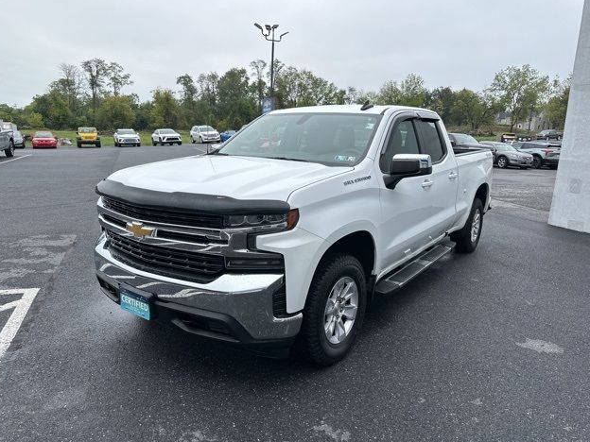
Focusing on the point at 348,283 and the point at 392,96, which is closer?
the point at 348,283

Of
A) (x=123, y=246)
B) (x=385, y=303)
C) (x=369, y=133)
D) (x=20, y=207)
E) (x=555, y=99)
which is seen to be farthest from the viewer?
(x=555, y=99)

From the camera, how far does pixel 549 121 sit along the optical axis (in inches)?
2801

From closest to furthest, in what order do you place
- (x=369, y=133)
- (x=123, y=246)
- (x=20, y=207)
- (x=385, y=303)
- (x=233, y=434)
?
(x=233, y=434), (x=123, y=246), (x=369, y=133), (x=385, y=303), (x=20, y=207)

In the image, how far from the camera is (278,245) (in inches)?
98.9

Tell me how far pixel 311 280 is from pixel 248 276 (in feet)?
1.54

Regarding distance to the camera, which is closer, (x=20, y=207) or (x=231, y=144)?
(x=231, y=144)

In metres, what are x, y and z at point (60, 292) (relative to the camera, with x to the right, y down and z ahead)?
(-2.39, 0.73, 4.41)

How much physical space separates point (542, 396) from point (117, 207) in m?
3.14

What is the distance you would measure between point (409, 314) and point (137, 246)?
2.56 meters

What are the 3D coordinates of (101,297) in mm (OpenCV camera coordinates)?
(-1911, 762, 4276)

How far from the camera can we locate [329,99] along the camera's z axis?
77.7m

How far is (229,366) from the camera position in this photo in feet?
10.3

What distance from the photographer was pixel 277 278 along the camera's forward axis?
2.53 m

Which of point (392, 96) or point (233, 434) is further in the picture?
point (392, 96)

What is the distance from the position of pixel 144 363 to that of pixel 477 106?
77.3 meters

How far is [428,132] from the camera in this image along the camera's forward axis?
4.68 metres

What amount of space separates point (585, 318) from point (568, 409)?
174cm

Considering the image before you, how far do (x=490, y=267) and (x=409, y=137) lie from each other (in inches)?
93.8

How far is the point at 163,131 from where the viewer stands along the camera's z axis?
139ft

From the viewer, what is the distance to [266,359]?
327 cm

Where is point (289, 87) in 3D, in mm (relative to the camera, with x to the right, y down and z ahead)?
(-902, -23404, 75739)

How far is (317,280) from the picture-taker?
9.34ft
